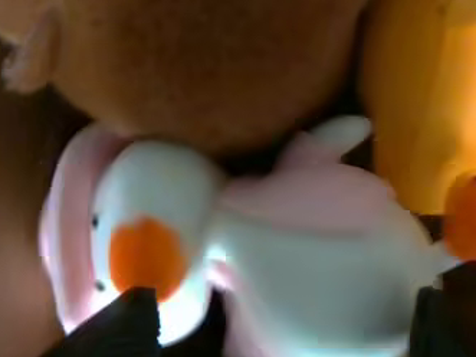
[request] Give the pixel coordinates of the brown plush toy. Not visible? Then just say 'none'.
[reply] x=187, y=5
